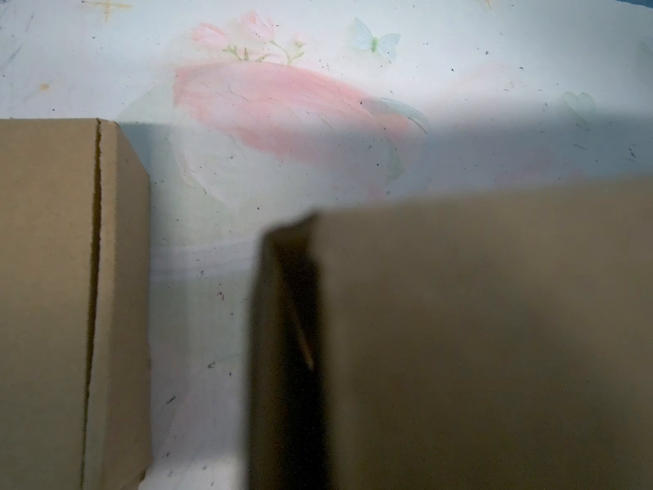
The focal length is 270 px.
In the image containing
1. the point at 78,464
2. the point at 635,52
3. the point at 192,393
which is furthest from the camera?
the point at 635,52

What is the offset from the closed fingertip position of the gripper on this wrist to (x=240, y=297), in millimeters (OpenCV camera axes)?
(-44, -31, 60)

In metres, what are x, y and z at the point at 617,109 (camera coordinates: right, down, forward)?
(0.270, -0.117, 0.277)

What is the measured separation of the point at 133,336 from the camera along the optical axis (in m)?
0.12

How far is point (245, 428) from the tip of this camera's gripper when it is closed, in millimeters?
59

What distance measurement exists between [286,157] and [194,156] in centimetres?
5.7

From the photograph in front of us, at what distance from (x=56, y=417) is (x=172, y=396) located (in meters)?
0.05

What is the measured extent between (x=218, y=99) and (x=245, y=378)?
6.62 inches

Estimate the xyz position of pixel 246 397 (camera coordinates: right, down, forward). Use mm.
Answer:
(-41, 72, 133)

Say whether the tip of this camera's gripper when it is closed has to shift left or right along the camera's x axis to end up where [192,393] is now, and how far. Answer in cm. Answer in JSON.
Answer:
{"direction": "left", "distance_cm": 6.2}

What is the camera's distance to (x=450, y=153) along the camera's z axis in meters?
0.22

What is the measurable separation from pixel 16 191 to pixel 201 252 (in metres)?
0.07

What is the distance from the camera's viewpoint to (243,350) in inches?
5.51

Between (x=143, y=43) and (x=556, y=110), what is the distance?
33.4 centimetres

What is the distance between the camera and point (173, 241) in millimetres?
152

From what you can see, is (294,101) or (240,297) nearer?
(240,297)

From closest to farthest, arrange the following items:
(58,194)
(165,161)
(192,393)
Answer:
(58,194), (192,393), (165,161)

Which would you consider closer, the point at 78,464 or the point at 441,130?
the point at 78,464

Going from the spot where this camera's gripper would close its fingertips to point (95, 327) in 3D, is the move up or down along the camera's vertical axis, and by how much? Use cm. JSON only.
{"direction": "up", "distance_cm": 3.0}

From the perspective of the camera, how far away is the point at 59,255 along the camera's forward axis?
10.1cm

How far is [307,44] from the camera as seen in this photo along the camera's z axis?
0.23 meters

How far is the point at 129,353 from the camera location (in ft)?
0.36

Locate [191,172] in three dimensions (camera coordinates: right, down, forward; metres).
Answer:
(-0.083, -0.040, 0.169)

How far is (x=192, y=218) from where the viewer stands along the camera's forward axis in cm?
15.9

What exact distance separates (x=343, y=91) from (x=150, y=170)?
144 millimetres

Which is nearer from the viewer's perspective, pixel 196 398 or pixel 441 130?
pixel 196 398

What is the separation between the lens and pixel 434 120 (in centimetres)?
22.5
